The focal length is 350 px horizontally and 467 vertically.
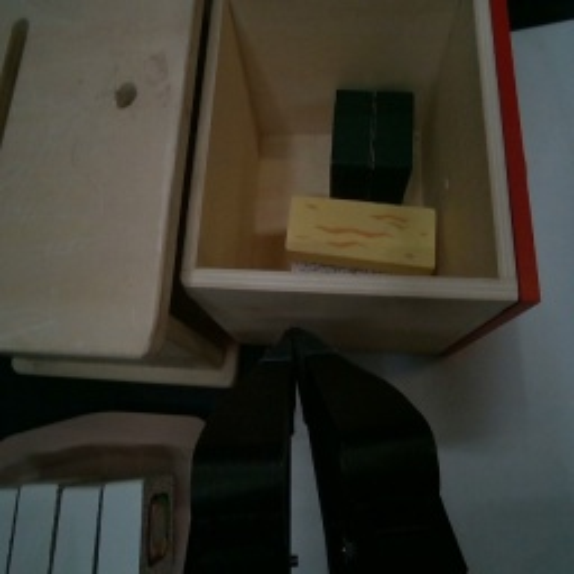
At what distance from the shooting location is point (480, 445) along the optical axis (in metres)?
0.19

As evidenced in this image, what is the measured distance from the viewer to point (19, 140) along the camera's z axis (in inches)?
5.43

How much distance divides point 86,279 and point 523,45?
285mm

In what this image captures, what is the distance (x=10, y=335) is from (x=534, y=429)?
24.4cm

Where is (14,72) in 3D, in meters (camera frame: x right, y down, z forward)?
(-0.114, -0.068, 0.146)

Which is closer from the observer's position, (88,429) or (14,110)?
(14,110)

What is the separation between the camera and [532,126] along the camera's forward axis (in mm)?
224

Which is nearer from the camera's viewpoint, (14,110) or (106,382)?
(14,110)

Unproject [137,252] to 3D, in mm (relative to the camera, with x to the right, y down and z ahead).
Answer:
(-53, -10, 123)

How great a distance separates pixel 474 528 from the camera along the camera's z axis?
0.18m

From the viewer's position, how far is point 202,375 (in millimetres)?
215

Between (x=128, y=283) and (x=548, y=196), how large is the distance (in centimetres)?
23.8

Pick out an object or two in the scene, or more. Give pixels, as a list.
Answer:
- drawer (337,297)

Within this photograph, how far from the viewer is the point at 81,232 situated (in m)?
0.13

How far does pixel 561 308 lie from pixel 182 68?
220 millimetres

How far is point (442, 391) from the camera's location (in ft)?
0.65

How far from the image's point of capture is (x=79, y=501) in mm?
175
